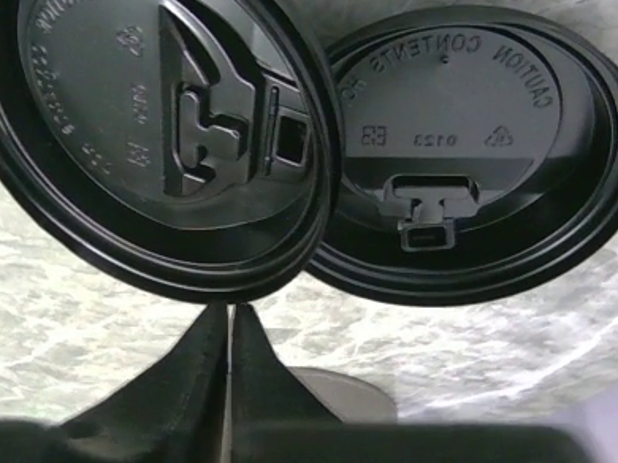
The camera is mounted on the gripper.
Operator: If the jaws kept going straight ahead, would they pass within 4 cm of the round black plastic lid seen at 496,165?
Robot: No
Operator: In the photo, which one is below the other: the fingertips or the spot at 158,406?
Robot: The spot at 158,406
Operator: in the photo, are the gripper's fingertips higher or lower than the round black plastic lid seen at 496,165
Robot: Lower
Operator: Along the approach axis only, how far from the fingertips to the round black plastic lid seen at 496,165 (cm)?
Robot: Approximately 3.6 cm
